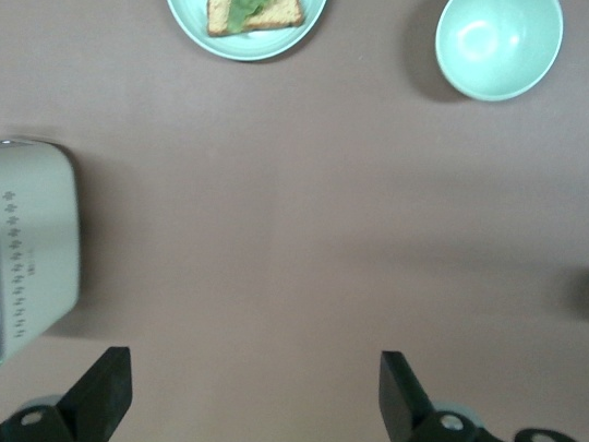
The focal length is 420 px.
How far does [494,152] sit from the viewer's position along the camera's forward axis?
0.55 meters

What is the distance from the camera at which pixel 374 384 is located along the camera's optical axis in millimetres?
630

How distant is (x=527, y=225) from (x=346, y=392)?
1.141 ft

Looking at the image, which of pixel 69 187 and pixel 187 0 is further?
pixel 69 187

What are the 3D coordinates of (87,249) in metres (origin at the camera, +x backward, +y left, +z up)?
(-0.595, 0.296, -0.041)

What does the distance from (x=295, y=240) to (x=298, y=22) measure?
0.28 m

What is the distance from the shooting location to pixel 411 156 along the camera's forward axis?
55.2 cm

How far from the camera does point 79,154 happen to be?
1.849 ft

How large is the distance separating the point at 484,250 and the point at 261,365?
0.36m

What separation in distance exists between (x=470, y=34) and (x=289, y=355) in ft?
1.60

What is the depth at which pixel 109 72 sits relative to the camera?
537mm

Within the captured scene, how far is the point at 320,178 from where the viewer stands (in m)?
0.56

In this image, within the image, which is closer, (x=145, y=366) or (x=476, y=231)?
(x=476, y=231)

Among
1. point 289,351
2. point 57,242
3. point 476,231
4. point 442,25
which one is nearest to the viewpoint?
point 442,25

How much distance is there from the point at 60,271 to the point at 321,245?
0.34 meters

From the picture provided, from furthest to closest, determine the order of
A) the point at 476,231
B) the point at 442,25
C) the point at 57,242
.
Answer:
1. the point at 476,231
2. the point at 57,242
3. the point at 442,25

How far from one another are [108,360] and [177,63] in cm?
47.4

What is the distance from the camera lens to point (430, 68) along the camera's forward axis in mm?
526

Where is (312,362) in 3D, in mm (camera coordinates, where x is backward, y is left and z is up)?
(-625, -26, -209)

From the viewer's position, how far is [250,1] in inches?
18.71

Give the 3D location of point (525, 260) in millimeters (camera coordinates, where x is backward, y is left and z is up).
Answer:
(-580, -313, -53)

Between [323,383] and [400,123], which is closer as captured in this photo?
[400,123]

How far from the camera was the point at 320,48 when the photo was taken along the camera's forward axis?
1.719ft
